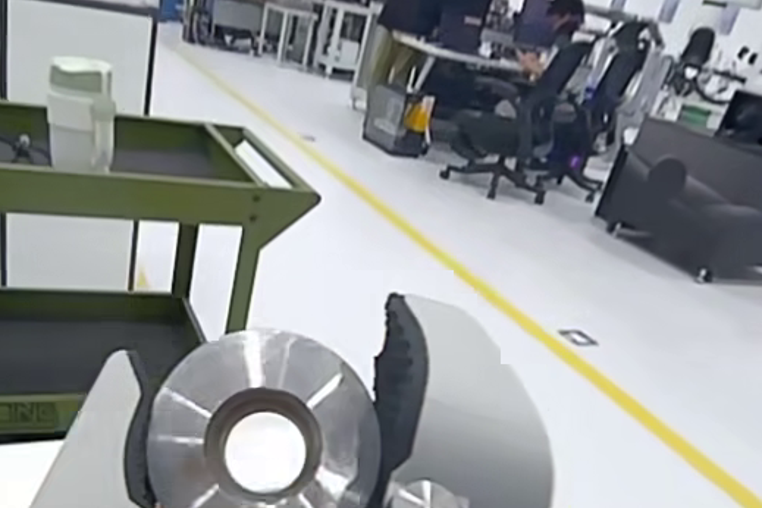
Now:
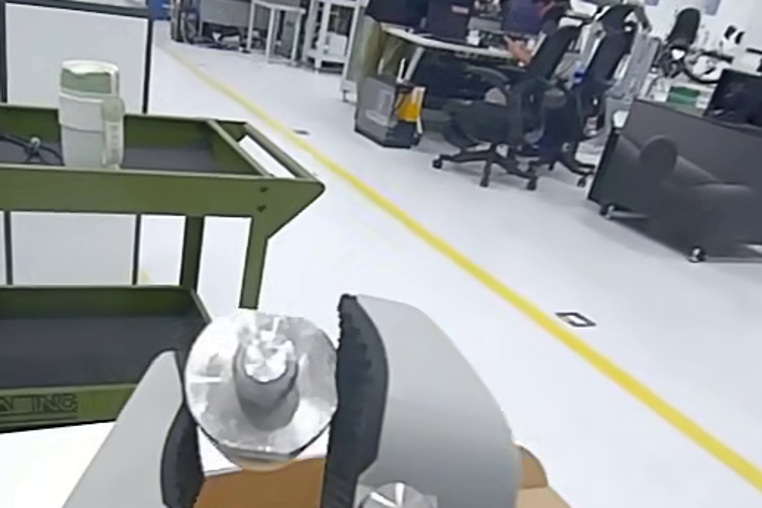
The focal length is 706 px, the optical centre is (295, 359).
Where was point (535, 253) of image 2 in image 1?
[539, 268]
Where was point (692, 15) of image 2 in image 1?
[706, 34]
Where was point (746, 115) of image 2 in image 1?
[758, 136]
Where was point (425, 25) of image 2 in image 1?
[436, 35]
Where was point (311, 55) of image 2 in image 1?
[323, 61]
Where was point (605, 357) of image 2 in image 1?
[606, 377]
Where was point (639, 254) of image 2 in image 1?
[644, 274]
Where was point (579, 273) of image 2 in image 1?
[582, 291]
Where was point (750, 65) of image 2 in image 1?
out of view
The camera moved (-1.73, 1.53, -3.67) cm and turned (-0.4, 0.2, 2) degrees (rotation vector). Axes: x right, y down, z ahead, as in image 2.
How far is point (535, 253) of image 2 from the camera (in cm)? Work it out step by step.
In image 1: (539, 268)
Lens distortion: small
Corrected for the turn = (539, 268) rotated by (0.4, -0.2, -2) degrees = (533, 255)
Parallax in x = 533 − 535 = -2 px, too small to triangulate
Estimated depth ≈ 308.4 cm
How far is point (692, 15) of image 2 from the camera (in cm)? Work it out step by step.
In image 1: (706, 34)
Lens distortion: too large to triangulate
Estimated depth ≈ 356.9 cm
